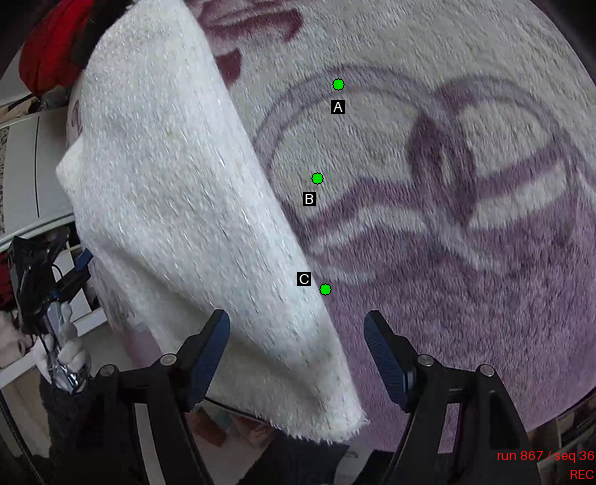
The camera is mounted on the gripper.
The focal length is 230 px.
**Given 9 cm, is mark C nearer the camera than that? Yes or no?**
no

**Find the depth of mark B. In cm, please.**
16.2 cm

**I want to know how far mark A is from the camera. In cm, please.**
13.2 cm

